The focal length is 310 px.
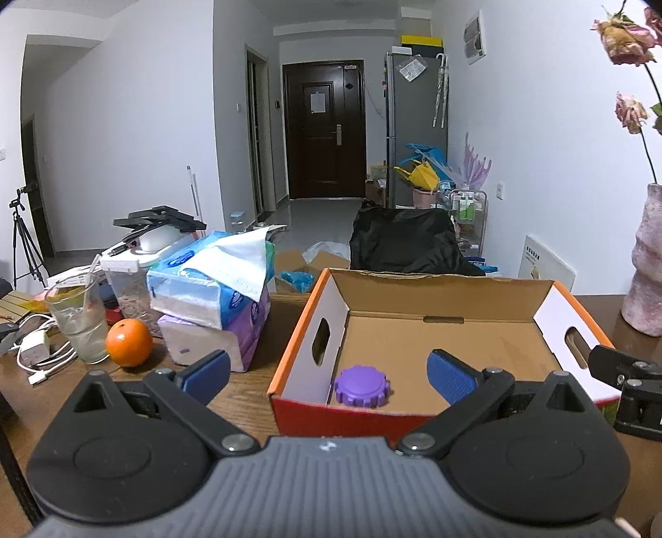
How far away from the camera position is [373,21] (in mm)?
3094

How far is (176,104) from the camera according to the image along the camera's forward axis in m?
2.066

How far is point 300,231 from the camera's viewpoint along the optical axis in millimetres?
3137

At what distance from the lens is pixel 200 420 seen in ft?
0.217

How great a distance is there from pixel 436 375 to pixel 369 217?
126.1cm

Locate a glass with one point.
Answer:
(78, 323)

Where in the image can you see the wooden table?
(244,392)

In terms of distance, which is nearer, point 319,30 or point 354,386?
point 354,386

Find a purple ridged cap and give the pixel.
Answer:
(362, 386)

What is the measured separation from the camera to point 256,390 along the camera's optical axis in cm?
29.8

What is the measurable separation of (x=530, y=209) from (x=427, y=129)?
1624 millimetres

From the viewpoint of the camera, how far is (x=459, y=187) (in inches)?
76.24

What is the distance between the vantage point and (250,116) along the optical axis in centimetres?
306.3

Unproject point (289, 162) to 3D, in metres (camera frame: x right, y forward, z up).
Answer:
(-0.586, 4.309, 1.668)

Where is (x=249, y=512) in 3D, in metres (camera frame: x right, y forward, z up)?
(-0.013, 0.039, -0.039)

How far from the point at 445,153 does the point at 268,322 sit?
8.725ft

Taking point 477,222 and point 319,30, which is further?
point 319,30

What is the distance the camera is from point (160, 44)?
180.8cm

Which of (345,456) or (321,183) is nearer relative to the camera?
(345,456)

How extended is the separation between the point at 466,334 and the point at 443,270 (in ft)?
3.213

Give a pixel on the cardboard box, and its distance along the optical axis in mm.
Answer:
(438, 299), 387 mm
